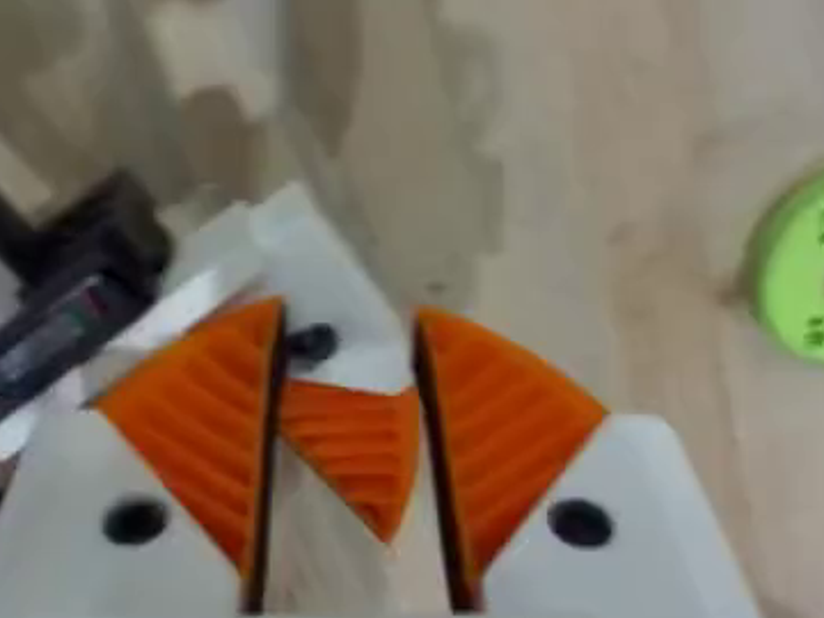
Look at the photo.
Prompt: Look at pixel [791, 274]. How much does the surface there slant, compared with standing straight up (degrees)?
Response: 89 deg

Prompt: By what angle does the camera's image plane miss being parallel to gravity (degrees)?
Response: 63 deg

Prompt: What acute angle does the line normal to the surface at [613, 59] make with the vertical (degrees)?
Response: 0 deg

